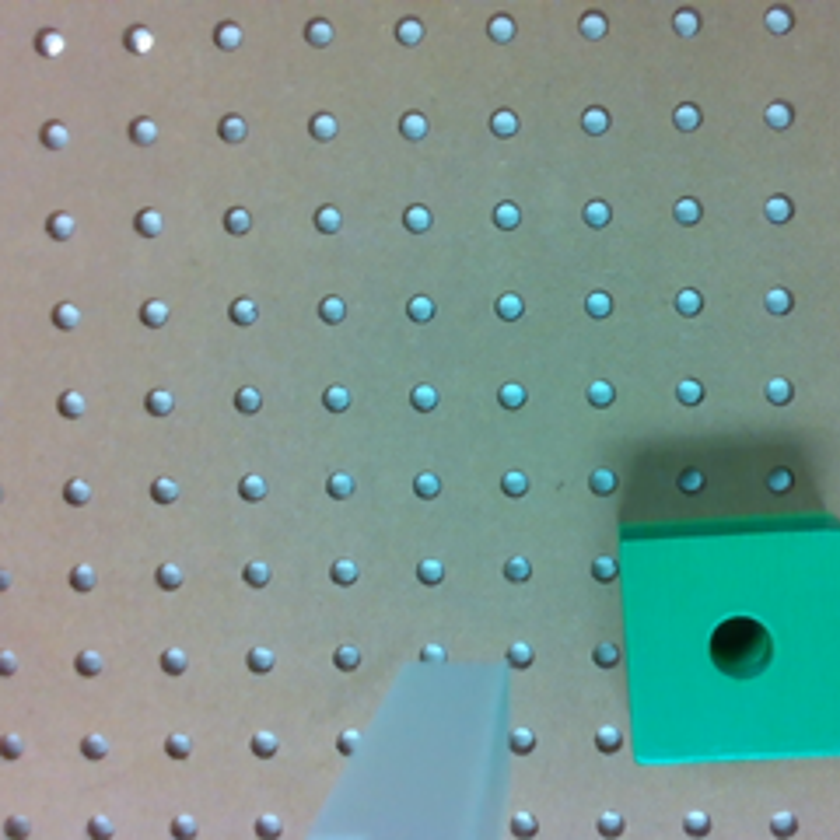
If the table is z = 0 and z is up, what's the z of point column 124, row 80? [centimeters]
About 0.0 cm
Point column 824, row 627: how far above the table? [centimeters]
About 3.0 cm
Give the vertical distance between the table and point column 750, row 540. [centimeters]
About 3.0 cm
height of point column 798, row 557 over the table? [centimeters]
About 3.0 cm
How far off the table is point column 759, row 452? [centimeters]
About 0.0 cm
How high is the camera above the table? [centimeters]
About 29.6 cm
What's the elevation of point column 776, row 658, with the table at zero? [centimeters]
About 3.0 cm
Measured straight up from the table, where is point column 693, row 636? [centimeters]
About 3.0 cm
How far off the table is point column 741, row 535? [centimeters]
About 2.9 cm
